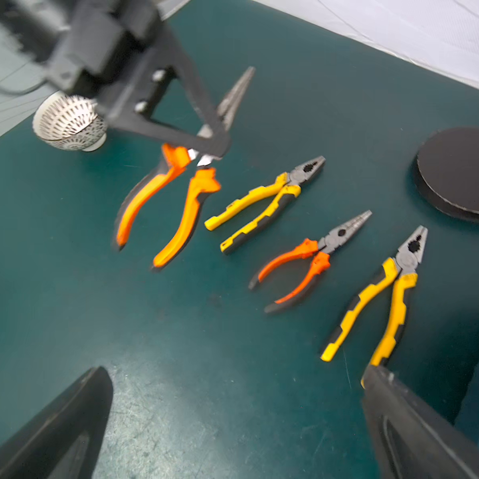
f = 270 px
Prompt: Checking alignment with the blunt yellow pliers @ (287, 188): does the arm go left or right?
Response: Right

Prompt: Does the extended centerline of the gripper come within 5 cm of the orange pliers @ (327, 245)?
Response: No

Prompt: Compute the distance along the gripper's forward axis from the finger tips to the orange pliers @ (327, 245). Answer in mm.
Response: 214 mm

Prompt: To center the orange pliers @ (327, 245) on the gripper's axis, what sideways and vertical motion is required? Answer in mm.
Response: Right 107 mm, then down 63 mm

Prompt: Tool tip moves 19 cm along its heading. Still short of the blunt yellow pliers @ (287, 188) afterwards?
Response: Yes

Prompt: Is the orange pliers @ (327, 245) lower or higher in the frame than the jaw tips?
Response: Higher

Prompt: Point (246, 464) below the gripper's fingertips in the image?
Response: Yes

